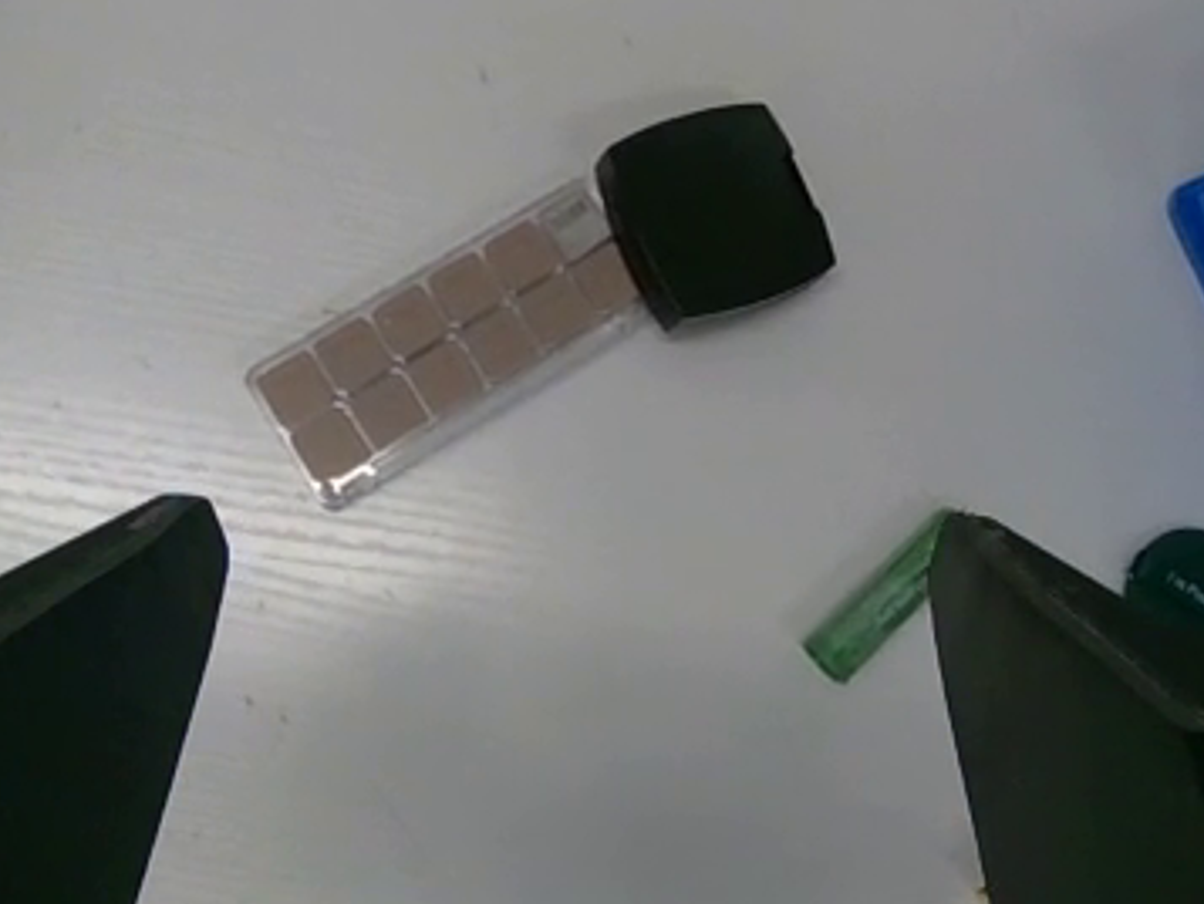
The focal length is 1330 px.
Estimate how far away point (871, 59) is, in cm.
47.1
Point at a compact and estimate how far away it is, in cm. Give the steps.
Position in the image: (693, 224)
Edges: (273, 424), (796, 173)
Size in the image = sqrt((796 - 273)^2 + (424 - 173)^2) = 580 px
True size: about 18.6 cm
Depth = focal length * true size / size in the image = 1330 * 18.6 / 580 = 42.7 cm
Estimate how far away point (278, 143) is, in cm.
43.4
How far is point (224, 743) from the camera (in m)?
0.40
